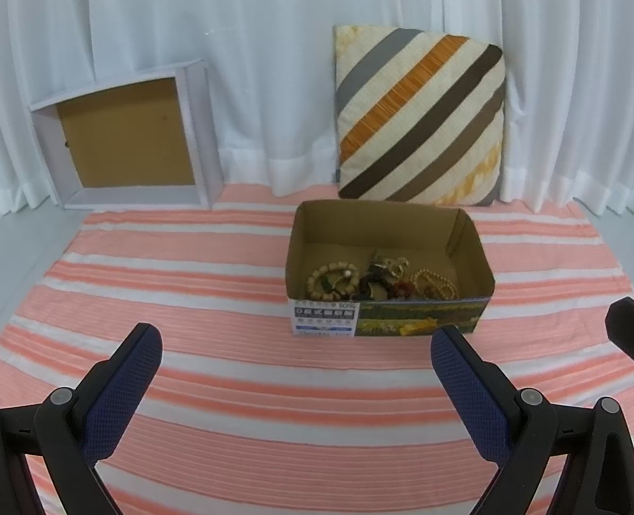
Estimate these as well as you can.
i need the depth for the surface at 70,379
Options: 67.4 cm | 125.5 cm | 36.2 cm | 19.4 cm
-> 36.2 cm
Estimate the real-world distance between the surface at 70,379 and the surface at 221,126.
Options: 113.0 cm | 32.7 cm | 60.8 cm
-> 60.8 cm
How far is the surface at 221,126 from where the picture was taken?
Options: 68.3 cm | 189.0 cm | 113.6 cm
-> 68.3 cm
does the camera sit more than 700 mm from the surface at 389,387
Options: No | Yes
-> No
